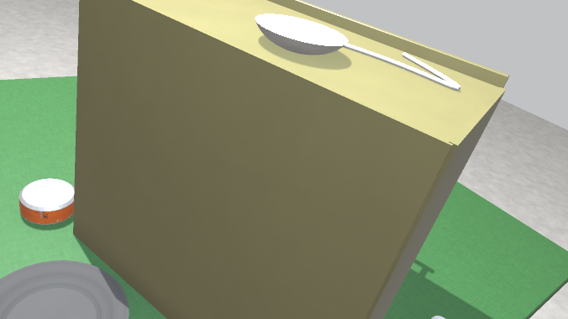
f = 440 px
Prompt: Which is nearest the camera out of the spot at <426, 259> and the can near <47, 201>?
A. the spot at <426, 259> B. the can near <47, 201>
Response: B

Prompt: Identify the one closer to the camera: the bowl near <300, 33> or the plate near <49, 312>.
A. the bowl B. the plate
Response: A

Prompt: How far away from the viewer does the spot at <159, 306> sit?
A. 34.7cm B. 59.9cm
Response: B

Prompt: which one is more distant the spot at <563, 317> or the spot at <249, 14>
A. the spot at <563, 317> B. the spot at <249, 14>
Response: A

Prompt: Between the spot at <47, 190> and the spot at <290, 63>, which is further from where the shot was taken?
A. the spot at <290, 63> B. the spot at <47, 190>
Response: B

